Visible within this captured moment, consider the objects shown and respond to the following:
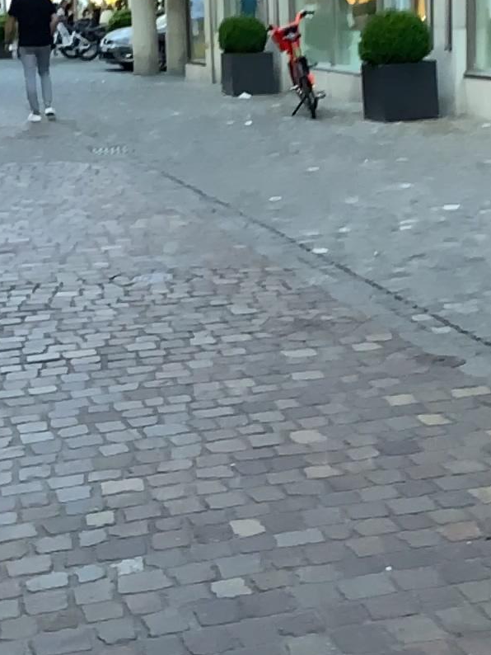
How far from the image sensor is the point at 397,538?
10.1 feet

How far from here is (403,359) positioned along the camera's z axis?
4.56 metres

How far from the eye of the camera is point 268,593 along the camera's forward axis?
9.23ft

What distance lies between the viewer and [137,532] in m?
3.17

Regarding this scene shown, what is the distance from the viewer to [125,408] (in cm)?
413

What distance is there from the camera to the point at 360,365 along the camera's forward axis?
14.8ft
